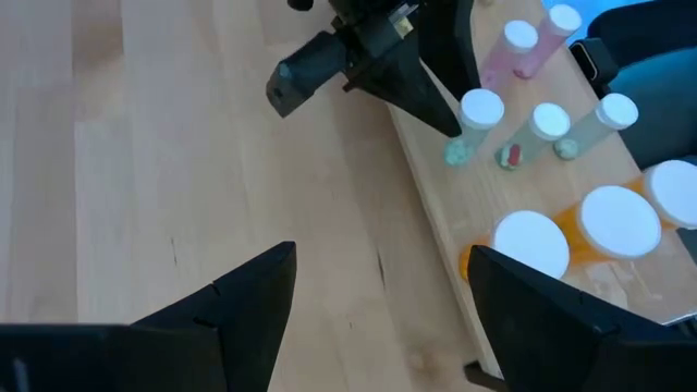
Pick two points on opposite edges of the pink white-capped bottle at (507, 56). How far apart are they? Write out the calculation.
Actual span ≈ 2.4 cm
Edges: (492, 47), (518, 63)
Apparent span = √((518 − 492)² + (63 − 47)²) = 31 px
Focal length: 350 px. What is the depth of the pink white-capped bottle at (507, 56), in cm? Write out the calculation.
Depth = focal length × actual span ÷ apparent span = 350 × 2.4 ÷ 31 = 27.1 cm
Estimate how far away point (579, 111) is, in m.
0.325
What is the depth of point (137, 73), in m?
0.347
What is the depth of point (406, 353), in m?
0.283
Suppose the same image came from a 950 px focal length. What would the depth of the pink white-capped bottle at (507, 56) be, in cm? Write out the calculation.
Depth = focal length × actual span ÷ apparent span = 950 × 2.4 ÷ 31 = 73.5 cm
